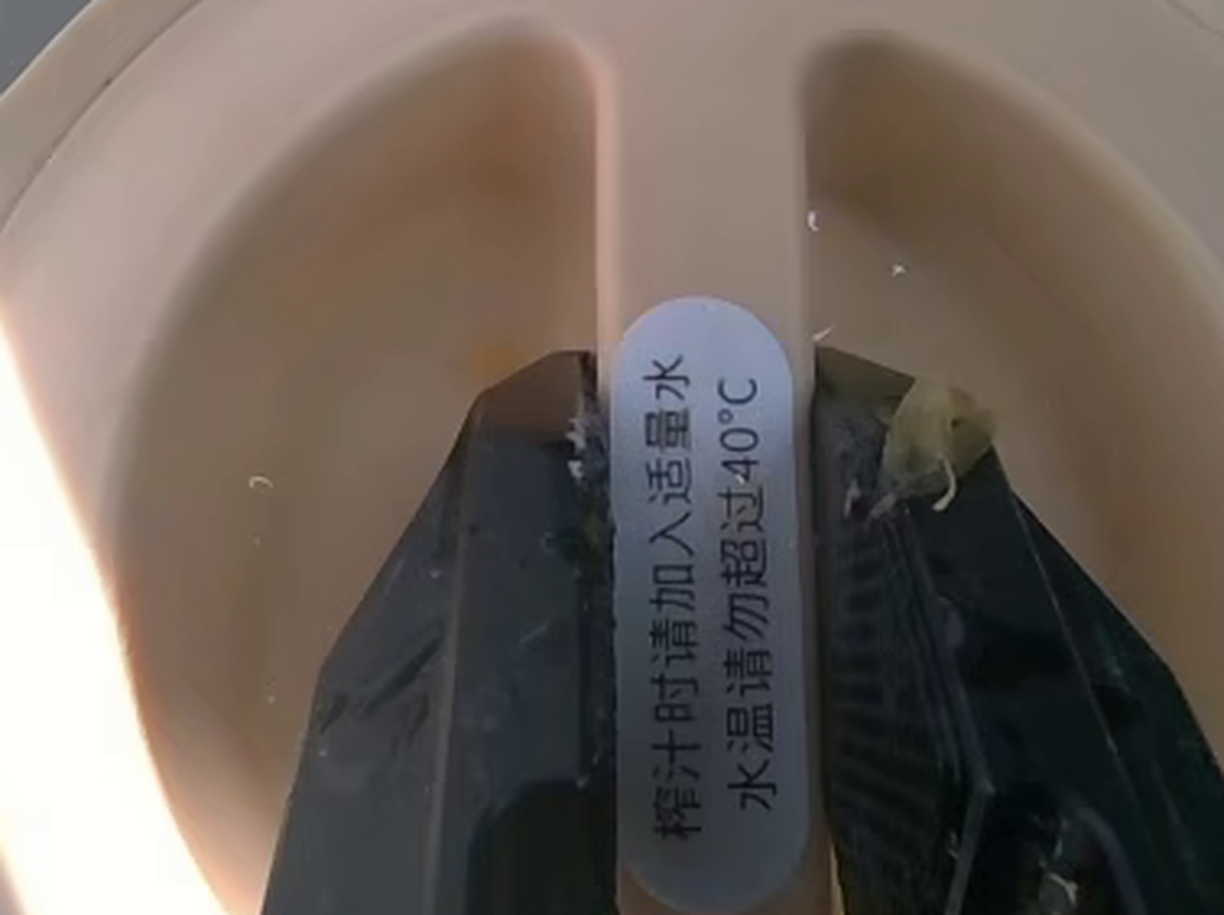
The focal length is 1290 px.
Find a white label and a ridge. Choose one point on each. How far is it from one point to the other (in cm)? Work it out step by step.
White label: at (702, 582), depth ~ 8.6 cm
Ridge: at (689, 196), depth ~ 9.8 cm
Difference across the image ~ 2.7 cm
Depth difference = 9.8 - 8.6 = 1.2 cm
Distance = sqrt(difference across the image**2 + depth difference**2) = sqrt(2.7**2 + 1.2**2) = 3.0 cm
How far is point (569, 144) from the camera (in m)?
0.11
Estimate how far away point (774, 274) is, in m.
0.10
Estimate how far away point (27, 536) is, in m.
0.09
